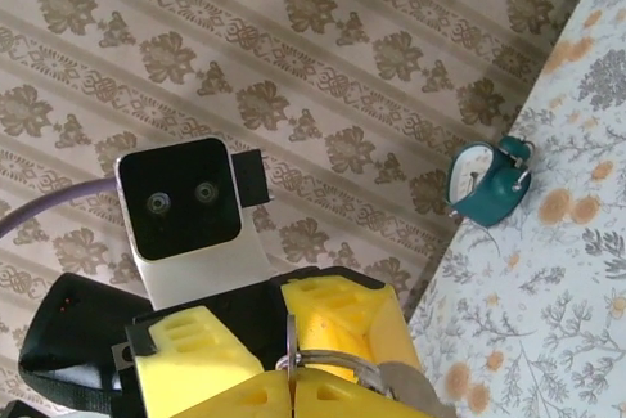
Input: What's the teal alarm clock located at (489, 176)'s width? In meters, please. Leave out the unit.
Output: 0.094
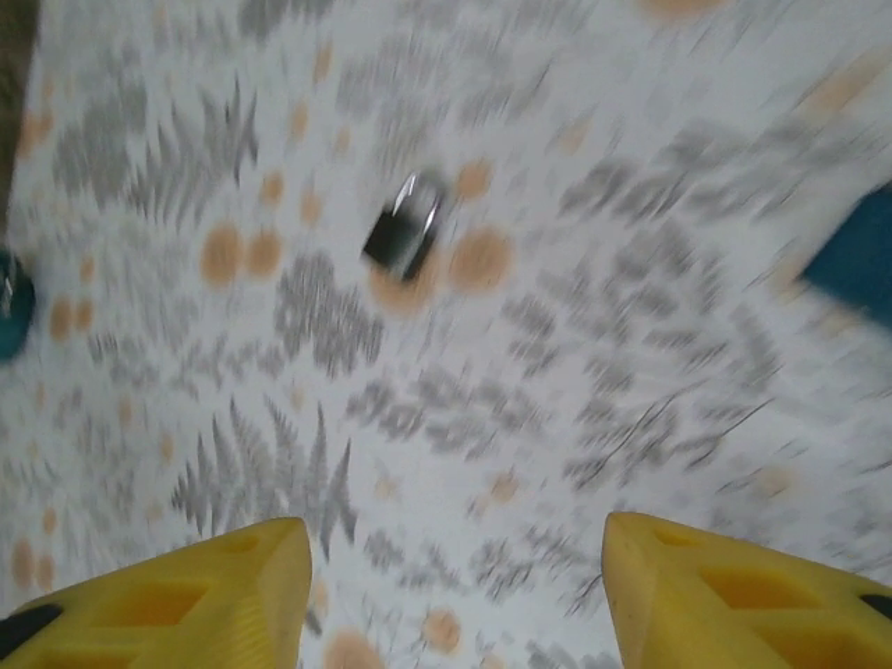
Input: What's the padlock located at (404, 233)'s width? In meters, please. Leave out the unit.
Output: 0.027
